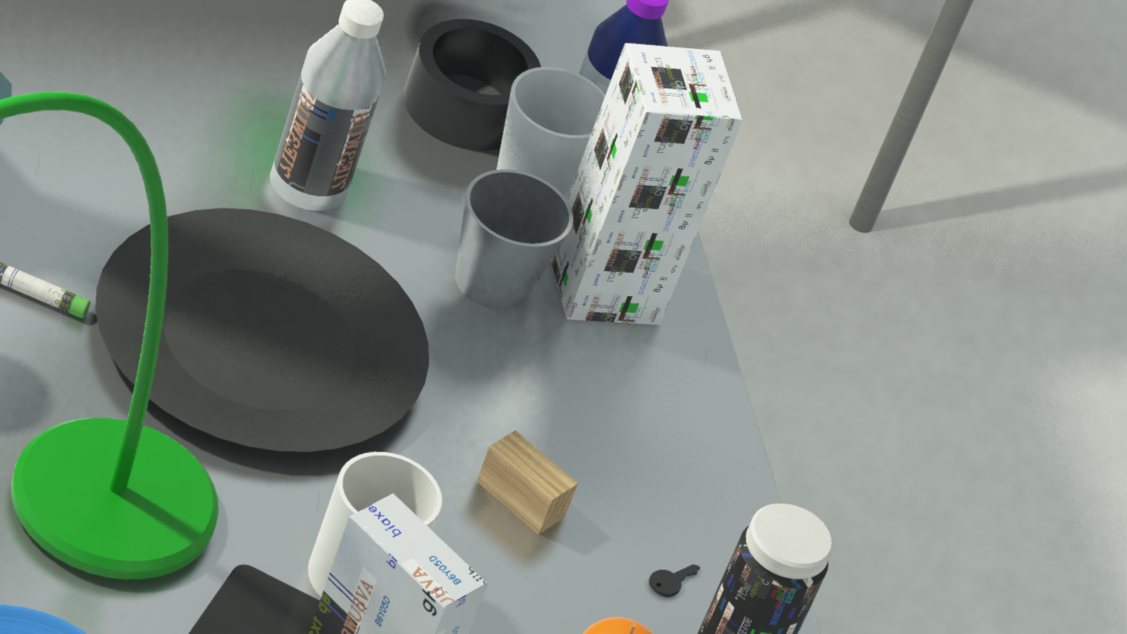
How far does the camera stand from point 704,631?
285.9 cm

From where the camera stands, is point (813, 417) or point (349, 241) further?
point (813, 417)

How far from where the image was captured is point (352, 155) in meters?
3.100

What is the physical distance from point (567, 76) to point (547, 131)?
74 mm

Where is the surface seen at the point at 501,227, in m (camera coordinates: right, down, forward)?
(-0.046, -0.067, 3.124)

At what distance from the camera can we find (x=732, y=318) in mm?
4439

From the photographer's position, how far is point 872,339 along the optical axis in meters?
4.476

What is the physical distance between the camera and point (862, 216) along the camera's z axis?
458.4cm

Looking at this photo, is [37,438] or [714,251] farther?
[714,251]

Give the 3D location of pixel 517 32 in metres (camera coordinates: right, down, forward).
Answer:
(-0.037, -0.226, 3.342)

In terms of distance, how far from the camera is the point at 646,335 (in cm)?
312.7

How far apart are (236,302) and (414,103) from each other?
0.279 meters

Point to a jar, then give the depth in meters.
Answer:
(771, 574), 2.793 meters

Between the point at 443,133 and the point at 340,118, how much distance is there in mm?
169

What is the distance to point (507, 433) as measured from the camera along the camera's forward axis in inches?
118.58

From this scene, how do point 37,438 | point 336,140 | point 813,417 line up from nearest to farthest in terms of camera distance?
point 37,438, point 336,140, point 813,417

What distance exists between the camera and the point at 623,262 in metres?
3.083

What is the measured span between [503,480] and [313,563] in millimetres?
170
